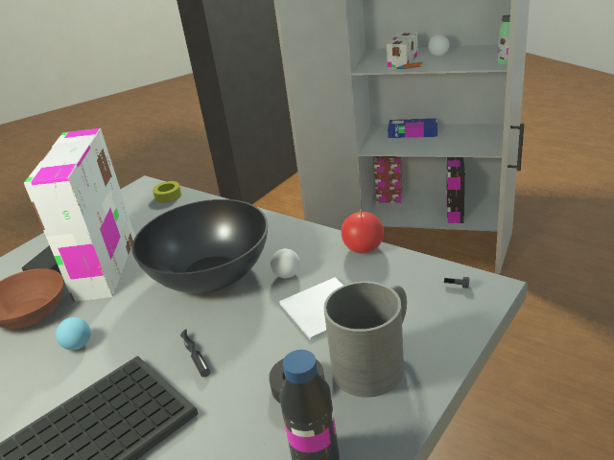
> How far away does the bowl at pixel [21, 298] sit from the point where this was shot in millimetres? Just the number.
908
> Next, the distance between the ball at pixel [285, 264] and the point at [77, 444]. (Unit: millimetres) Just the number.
349
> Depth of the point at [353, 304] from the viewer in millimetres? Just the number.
711
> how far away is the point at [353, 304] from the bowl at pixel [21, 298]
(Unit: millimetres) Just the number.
517
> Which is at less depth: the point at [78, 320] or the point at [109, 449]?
point at [109, 449]
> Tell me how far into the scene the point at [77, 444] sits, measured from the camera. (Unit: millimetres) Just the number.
652
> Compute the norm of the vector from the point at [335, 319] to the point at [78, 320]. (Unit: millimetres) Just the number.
344
